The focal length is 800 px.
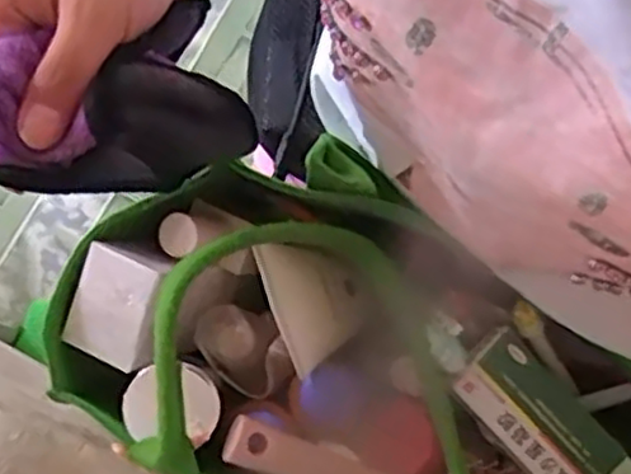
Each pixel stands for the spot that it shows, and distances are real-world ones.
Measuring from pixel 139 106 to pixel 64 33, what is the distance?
39 mm

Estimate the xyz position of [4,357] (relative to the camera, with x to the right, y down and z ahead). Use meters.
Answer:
(-0.184, 0.073, 0.493)

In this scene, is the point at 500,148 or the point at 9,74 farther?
the point at 9,74

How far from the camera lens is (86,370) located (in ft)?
1.354

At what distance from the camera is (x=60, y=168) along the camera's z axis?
1.094ft

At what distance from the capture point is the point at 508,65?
0.852ft

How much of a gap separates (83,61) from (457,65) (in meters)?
0.153

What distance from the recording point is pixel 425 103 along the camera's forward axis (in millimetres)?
286

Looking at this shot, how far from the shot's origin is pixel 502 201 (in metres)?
0.292

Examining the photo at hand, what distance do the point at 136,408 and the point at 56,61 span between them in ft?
0.561

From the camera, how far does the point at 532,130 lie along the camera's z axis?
26.5cm

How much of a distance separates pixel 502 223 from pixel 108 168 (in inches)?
6.53

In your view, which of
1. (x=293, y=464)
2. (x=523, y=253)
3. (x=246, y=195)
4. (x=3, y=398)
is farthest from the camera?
(x=246, y=195)

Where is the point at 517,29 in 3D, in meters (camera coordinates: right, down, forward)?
(0.064, -0.065, 0.253)

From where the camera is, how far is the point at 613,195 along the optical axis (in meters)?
0.248

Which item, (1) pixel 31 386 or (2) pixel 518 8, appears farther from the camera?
(1) pixel 31 386

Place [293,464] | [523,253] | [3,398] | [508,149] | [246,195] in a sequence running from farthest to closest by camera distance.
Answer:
[246,195]
[3,398]
[293,464]
[523,253]
[508,149]

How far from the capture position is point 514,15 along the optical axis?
0.823 feet

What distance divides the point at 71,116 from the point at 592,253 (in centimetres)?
20.8

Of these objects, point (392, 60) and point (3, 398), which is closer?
point (392, 60)

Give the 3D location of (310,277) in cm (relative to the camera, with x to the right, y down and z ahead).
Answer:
(-0.2, 2.2, 42.7)

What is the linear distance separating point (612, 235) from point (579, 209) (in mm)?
15

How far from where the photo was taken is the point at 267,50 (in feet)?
1.946
